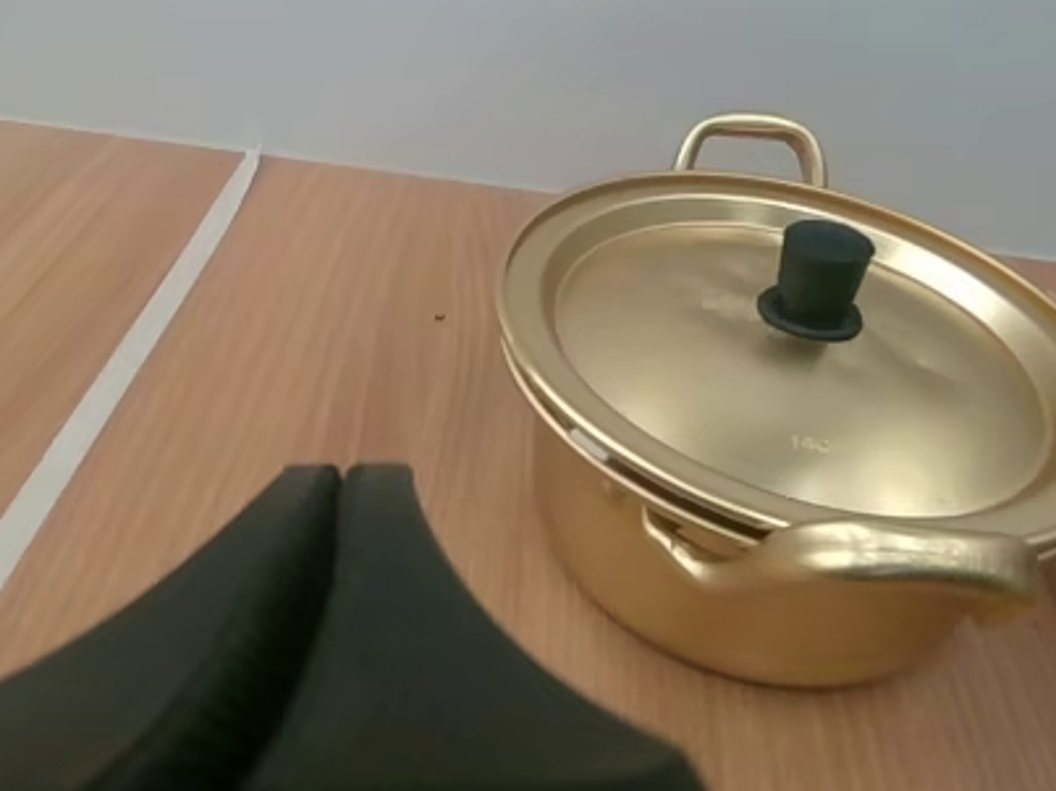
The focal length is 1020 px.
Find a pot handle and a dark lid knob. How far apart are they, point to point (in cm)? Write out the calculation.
Pot handle: at (989, 569), depth ≈ 18.8 cm
Dark lid knob: at (826, 255), depth ≈ 26.3 cm
Gap across the image ≈ 6.1 cm
Depth gap = 26.3 − 18.8 = 7.5 cm
Total distance = √(gap across the image² + depth gap²) = √(6.1² + 7.5²) = 9.7 cm
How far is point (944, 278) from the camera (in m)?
0.316
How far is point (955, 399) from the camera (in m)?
0.262
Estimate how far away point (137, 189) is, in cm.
46.0
